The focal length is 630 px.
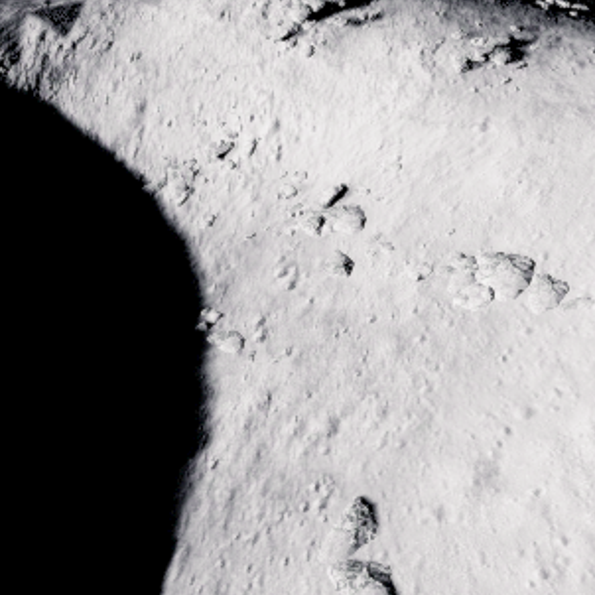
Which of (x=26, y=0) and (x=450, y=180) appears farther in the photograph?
(x=26, y=0)

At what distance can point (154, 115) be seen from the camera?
1553 inches

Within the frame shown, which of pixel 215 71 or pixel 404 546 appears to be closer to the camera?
pixel 404 546

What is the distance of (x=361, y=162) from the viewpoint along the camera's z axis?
31735mm

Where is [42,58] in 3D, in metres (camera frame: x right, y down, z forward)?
(-18.76, -17.44, 43.35)

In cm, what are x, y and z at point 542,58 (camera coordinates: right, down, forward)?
(1364, -1324, 3324)

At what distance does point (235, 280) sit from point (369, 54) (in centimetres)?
1810

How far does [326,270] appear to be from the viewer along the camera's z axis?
27067 mm

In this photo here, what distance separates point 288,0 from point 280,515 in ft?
121

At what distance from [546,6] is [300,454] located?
35446 millimetres

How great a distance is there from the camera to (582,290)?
19.7m

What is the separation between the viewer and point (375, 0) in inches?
1616

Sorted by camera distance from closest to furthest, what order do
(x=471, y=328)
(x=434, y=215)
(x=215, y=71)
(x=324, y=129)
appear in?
1. (x=471, y=328)
2. (x=434, y=215)
3. (x=324, y=129)
4. (x=215, y=71)

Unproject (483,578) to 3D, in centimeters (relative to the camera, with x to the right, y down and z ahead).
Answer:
(358, 522, 1364)

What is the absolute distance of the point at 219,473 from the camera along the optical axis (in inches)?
766

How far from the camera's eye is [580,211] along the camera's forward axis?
22805 mm

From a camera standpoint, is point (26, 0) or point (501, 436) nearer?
point (501, 436)

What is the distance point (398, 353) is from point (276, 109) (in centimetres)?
2083

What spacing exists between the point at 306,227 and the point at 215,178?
8.05m

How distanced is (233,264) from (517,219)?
12864 millimetres

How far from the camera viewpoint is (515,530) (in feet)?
46.7

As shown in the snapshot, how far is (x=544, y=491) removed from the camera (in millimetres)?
14720

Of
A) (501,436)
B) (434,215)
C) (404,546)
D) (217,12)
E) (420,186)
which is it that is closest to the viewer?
(404,546)
